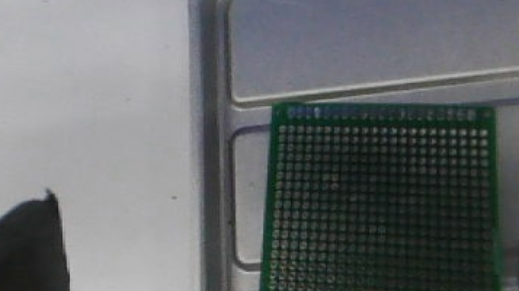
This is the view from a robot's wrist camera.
Query: Suppose you drive the end effector forward by 10 cm. Would you still come up short of the tray seen at [212, 154]?
Result: Nope
Query: In this wrist-cam shot, is the tray seen at [212, 154] right of the fingers?
Result: Nope
